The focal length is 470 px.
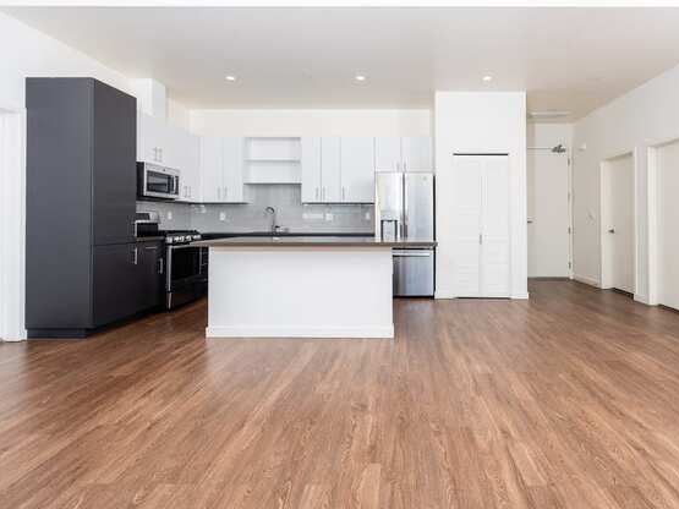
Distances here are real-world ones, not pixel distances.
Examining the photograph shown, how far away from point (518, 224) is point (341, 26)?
3.53 metres

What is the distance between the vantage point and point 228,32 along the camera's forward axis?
4.33 m

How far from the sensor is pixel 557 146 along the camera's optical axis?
314 inches

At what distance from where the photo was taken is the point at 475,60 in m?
4.96

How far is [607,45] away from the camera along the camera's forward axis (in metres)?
4.44

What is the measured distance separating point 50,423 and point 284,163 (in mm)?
5351

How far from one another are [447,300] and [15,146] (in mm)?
4946

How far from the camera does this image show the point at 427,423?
2279 mm

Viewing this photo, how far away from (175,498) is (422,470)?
92cm

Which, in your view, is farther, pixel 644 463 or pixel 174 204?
pixel 174 204

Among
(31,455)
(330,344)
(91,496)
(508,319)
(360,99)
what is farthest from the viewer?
(360,99)

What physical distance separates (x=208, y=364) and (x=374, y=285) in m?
1.54

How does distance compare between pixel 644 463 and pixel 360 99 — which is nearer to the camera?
pixel 644 463

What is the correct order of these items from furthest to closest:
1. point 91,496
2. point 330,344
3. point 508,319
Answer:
point 508,319
point 330,344
point 91,496

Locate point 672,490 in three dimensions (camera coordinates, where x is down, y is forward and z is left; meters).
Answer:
(0.85, 1.65, -1.21)

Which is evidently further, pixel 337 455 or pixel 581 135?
pixel 581 135

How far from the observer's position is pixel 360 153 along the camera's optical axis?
6856 millimetres

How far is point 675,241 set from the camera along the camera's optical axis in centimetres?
516

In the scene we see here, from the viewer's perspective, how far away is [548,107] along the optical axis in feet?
22.5

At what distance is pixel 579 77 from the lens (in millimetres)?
5445

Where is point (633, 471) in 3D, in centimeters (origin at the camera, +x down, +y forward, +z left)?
(85, 179, -115)

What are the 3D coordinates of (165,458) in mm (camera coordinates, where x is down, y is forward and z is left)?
(850, 1985, 723)

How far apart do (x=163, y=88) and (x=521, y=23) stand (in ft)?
14.3
